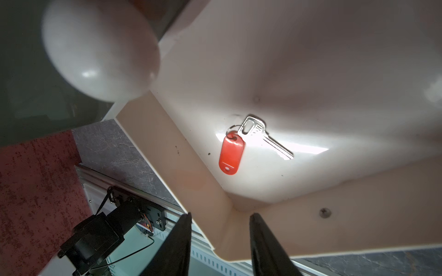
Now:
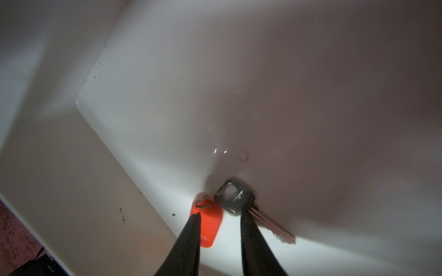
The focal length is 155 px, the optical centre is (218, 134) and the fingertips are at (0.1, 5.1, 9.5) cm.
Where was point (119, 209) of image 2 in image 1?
[175, 146]
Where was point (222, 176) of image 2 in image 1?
[244, 115]
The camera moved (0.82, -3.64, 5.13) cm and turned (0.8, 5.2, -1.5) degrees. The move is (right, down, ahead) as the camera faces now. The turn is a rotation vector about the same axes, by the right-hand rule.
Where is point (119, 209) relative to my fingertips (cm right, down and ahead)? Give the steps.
Match in image 1: (175, 146)
Lens distortion: small
With the camera's turn undone = (175, 146) rotated by (-0.8, -5.2, 1.5) degrees = (159, 147)
Disparity in y = 147 - 209 = -62 px
Pixels from centre = 147 - 134 = 13 px
Depth = (focal length * move down - pixels from centre * move ahead) / disparity = (155 * (-3.64) - 13 * 5.13) / (-62) = (-564.2 - 66.69) / (-62) = -630.89 / (-62) = 10.2 cm
Right of the camera: about -6.5 cm
Down from the camera: about 4.6 cm
From the fingertips = (right, down, depth) - fingertips = (-6.5, 4.6, 10.2) - (0.1, 5.1, 9.5) = (-6.6, -0.5, 0.7) cm
Would closing now pinch that exact spot? no
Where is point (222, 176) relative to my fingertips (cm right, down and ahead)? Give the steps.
Match in image 1: (244, 115)
Lens distortion: small
With the camera's turn undone = (244, 115) rotated by (-0.8, -5.2, 1.5) degrees = (230, 118)
Disparity in y = 118 - 176 = -58 px
Pixels from centre = 118 - 134 = -16 px
Depth = (focal length * move down - pixels from centre * move ahead) / disparity = (155 * (-3.64) - (-16) * 5.13) / (-58) = (-564.2 - (-82.08)) / (-58) = -482.12 / (-58) = 8.3 cm
Right of the camera: about 0.3 cm
Down from the camera: about 2.1 cm
From the fingertips = (right, down, depth) - fingertips = (0.3, 2.1, 8.3) - (0.1, 5.1, 9.5) = (0.2, -3.0, -1.2) cm
Would closing now pinch that exact spot? no
